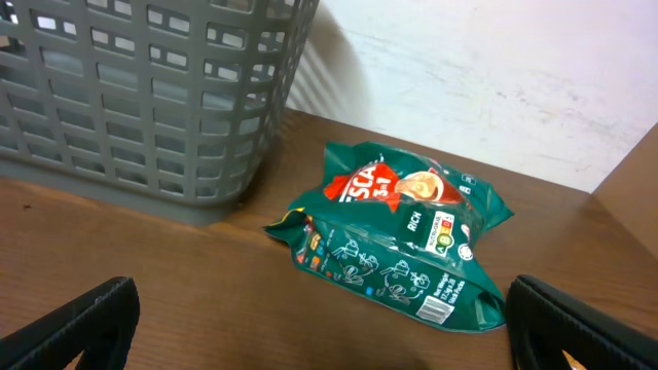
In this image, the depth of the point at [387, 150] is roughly 41.0 cm.
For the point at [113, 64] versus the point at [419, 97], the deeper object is the point at [419, 97].
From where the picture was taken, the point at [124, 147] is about 25.5 cm away.
